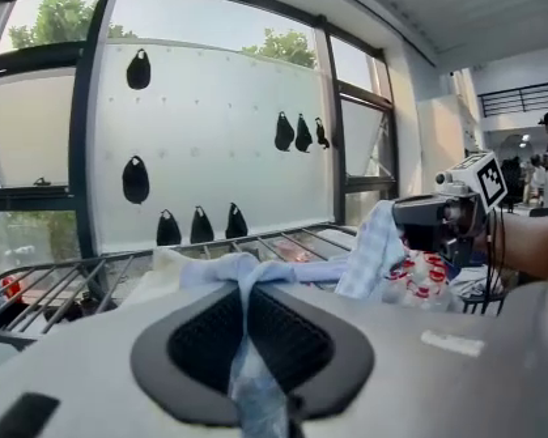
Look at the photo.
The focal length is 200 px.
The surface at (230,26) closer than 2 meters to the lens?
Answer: Yes
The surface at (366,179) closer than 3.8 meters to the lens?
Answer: Yes
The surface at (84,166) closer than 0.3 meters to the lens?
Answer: No
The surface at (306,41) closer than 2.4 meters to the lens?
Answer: Yes
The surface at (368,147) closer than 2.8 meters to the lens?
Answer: Yes
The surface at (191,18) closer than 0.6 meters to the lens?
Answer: No
